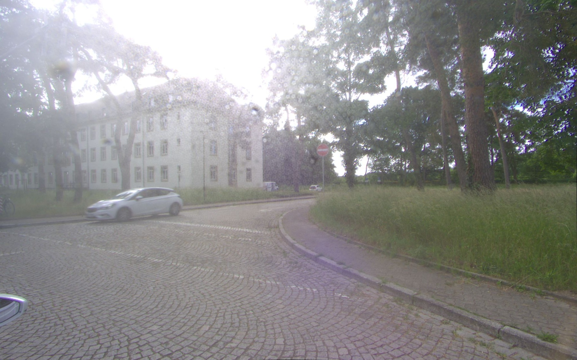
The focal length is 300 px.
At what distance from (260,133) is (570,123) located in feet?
145

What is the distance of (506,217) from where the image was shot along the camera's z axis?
5.89m

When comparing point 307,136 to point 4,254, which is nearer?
point 4,254

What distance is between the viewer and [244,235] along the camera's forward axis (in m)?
9.45

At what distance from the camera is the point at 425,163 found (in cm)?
4413

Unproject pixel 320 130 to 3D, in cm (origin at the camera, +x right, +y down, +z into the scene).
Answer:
(206, -341, 1912)

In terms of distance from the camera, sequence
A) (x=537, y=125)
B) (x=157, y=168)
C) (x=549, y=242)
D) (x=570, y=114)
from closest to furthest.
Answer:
(x=549, y=242)
(x=570, y=114)
(x=537, y=125)
(x=157, y=168)

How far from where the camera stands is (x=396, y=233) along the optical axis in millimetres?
6765

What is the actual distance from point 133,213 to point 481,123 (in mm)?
13920

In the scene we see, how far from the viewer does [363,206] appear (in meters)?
8.93

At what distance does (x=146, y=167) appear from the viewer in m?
43.4

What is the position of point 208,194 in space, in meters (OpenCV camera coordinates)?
(-6.51, 0.73, 23.72)

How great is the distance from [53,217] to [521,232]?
17773mm

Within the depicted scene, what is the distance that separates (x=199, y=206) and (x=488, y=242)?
18.2m

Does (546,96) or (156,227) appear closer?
(546,96)

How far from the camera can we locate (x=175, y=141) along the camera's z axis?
40.3 metres

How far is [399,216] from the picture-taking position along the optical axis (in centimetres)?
686

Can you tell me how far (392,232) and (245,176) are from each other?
4326cm

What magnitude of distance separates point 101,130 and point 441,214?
182 ft

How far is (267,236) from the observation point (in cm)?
939

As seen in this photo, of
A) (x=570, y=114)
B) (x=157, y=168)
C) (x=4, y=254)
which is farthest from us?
(x=157, y=168)

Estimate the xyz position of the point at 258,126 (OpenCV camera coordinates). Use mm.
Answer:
(-5317, -10145, 52288)

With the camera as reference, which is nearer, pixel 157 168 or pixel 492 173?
pixel 492 173
